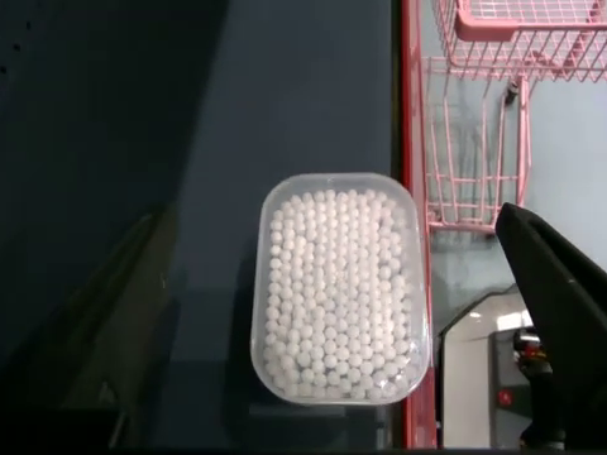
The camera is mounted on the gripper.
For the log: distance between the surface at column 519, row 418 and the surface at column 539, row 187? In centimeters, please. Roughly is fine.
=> Around 77 centimeters.
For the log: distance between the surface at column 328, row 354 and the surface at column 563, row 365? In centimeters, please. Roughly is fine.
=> Around 7 centimeters.
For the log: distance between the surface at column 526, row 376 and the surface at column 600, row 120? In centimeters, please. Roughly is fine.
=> Around 102 centimeters.
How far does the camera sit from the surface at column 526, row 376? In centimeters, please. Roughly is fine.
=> Around 80 centimeters.
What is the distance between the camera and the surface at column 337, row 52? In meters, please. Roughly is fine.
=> Around 0.30 meters.
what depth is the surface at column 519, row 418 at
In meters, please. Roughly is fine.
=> Around 0.77 meters.
